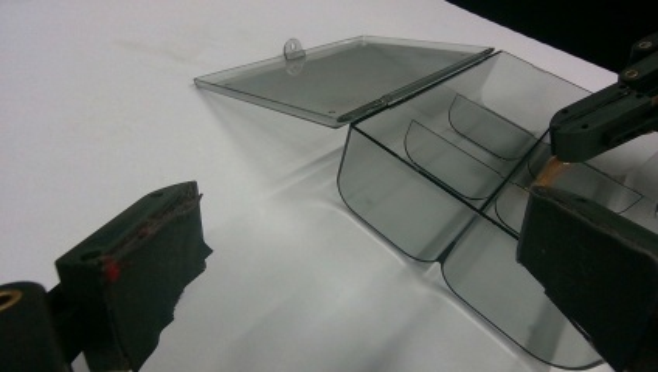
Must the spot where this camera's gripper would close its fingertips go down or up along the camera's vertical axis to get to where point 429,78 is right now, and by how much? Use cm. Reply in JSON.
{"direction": "up", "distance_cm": 6.8}

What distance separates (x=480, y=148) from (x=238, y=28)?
22.8 centimetres

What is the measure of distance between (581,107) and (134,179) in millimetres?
227

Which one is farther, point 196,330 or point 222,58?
point 222,58

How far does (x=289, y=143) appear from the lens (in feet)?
0.654

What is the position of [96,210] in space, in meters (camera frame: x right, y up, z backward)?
(-0.100, -0.010, -0.143)

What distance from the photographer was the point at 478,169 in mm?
213

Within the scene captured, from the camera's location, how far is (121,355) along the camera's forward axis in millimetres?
61

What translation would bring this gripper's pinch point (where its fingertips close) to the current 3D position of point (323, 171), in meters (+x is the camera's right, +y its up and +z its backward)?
(-0.013, 0.016, -0.074)

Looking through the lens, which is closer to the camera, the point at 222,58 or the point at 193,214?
the point at 193,214

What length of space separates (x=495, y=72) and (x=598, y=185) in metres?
0.107

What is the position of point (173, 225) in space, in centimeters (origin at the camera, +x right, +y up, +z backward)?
(-3.5, -0.9, -7.5)

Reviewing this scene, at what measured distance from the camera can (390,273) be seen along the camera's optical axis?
0.148m

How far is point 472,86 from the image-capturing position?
24.2 cm

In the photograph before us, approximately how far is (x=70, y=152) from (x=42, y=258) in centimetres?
6.1

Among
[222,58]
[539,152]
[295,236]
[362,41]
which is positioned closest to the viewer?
[295,236]

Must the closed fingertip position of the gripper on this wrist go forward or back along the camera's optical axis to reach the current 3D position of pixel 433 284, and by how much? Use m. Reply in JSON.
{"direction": "forward", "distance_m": 0.034}

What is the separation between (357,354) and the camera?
12.2 centimetres

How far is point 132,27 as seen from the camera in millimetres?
265

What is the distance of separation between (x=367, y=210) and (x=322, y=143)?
2.47 inches

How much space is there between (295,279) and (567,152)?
151 mm

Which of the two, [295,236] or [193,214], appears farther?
[295,236]

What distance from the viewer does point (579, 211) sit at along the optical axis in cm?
7.1

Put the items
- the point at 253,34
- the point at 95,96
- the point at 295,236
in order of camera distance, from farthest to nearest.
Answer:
the point at 253,34
the point at 95,96
the point at 295,236

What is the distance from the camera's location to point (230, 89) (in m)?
0.218

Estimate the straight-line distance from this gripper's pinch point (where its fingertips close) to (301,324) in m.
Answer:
0.050

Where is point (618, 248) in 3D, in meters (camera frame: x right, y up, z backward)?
(0.053, -0.011, -0.061)
